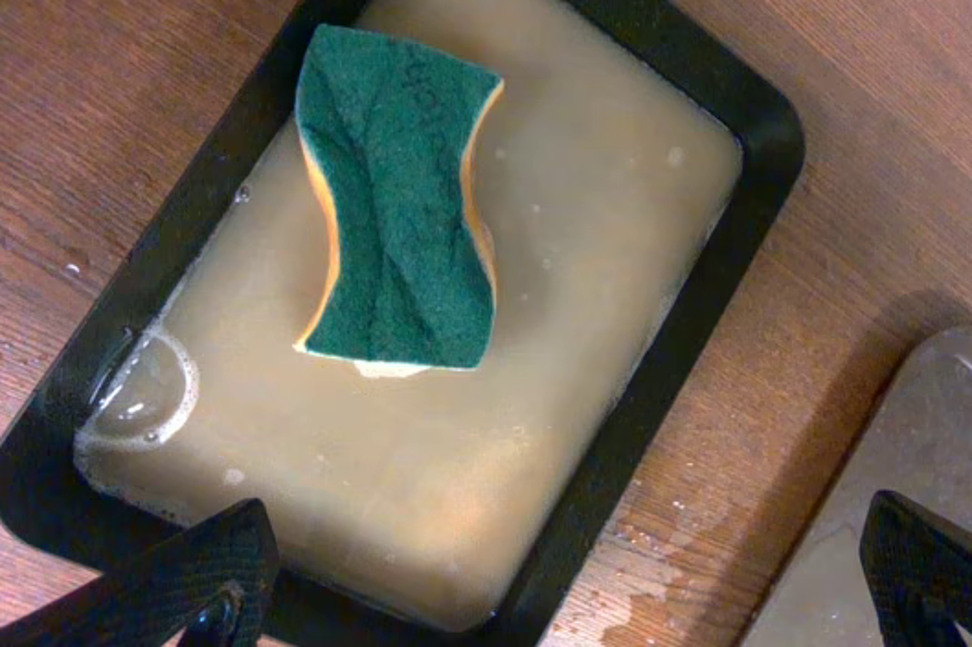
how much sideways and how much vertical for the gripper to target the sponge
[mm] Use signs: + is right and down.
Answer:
-61, -48
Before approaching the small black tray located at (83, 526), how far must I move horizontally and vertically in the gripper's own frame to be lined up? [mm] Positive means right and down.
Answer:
-161, 75
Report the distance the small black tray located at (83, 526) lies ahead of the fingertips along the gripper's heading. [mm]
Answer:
73
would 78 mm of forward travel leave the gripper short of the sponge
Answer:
yes
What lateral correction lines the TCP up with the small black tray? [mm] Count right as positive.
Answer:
-161
